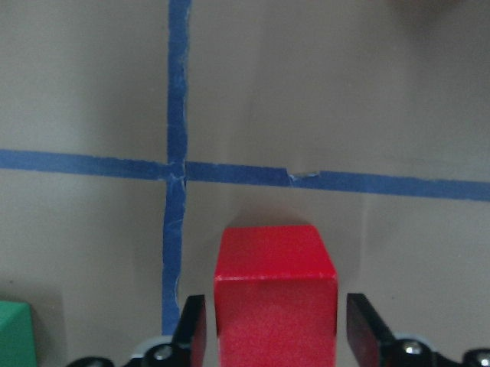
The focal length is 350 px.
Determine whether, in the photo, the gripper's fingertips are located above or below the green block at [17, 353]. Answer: In the photo, the gripper's fingertips are above the green block at [17, 353].
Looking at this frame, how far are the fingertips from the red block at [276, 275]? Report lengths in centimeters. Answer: Close to 3.2 cm.
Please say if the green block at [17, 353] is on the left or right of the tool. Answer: Should be left.
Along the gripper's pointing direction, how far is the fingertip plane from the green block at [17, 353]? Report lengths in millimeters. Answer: Around 24 mm to go.
